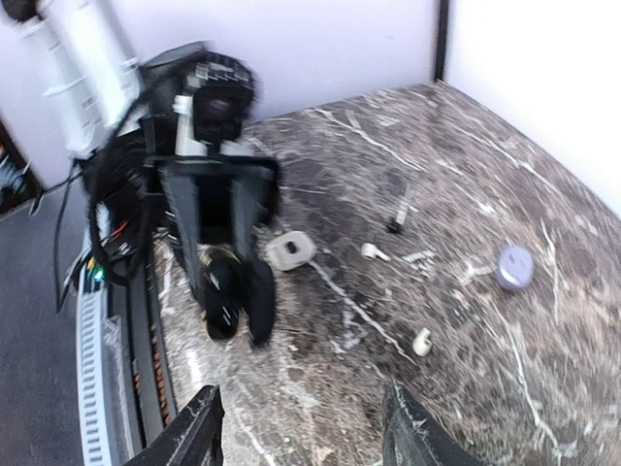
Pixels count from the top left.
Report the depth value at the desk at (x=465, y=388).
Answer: 27.7 cm.
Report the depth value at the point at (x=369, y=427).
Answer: 26.8 cm.
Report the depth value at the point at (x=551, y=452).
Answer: 21.1 cm.
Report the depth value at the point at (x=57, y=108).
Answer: 31.2 cm.
